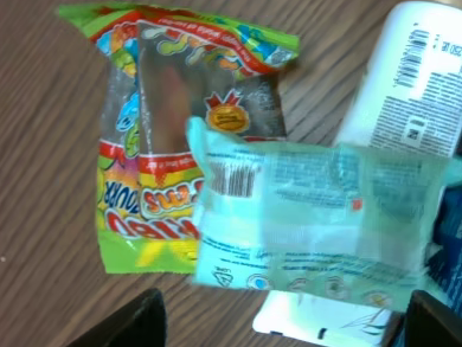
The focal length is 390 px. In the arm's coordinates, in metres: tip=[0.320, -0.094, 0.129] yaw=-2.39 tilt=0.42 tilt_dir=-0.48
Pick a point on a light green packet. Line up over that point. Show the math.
Light green packet: pixel (316, 213)
Going straight down, the gripper lands at: (308, 243)
Gap right in the picture ≈ 0.003 m
Gap up in the picture ≈ 0.014 m
Picture right, in the arm's axes = (cos(yaw), sin(yaw)) = (cos(-2.39), sin(-2.39)) = (-0.731, -0.683)
Picture up, in the arm's axes = (-sin(yaw), cos(yaw)) = (0.683, -0.731)
Move = gap right × picture right + gap up × picture up = 0.003 × (-0.731, -0.683) + 0.014 × (0.683, -0.731) = (0.007, -0.012) m
New position = tip + move = (0.320, -0.094) + (0.007, -0.012) = (0.327, -0.106) m
Length of the move = √(0.007² + (-0.012)²) = 0.014 m
Already lined up (within 0.02 m)? 0.014 < 0.02, so yes
